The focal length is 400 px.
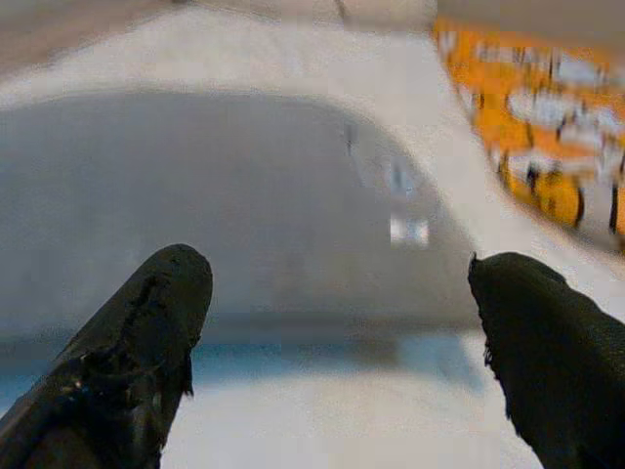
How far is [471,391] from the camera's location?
0.942 ft

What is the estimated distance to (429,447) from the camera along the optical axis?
257mm

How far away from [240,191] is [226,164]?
22 millimetres

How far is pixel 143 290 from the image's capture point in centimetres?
7.5

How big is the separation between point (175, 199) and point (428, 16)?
3.339 ft

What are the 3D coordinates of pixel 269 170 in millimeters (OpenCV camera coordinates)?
(-24, -37, 235)

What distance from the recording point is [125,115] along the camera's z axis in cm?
25.5

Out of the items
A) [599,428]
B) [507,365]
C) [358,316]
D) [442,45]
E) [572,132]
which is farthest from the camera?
[442,45]

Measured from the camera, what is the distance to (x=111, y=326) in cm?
6.5

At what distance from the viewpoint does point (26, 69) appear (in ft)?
2.036

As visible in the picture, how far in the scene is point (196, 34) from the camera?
0.830m

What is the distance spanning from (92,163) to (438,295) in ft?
0.689

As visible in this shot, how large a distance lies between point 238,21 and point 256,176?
2.806 feet

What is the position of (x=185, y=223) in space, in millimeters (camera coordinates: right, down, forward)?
(-67, -5, 214)

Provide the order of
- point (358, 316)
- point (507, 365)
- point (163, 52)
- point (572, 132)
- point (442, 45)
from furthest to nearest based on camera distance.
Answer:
point (442, 45) → point (163, 52) → point (572, 132) → point (358, 316) → point (507, 365)

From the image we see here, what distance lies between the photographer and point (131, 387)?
0.061 metres

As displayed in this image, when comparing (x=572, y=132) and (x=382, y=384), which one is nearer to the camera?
(x=382, y=384)

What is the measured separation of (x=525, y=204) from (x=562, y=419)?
1.482 feet

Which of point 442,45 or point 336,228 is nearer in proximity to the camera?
point 336,228

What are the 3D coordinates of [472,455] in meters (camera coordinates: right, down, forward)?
(0.104, 0.144, 0.256)

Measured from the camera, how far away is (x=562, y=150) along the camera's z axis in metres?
0.557

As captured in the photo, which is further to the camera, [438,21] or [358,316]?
[438,21]

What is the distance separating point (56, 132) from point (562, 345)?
0.269m
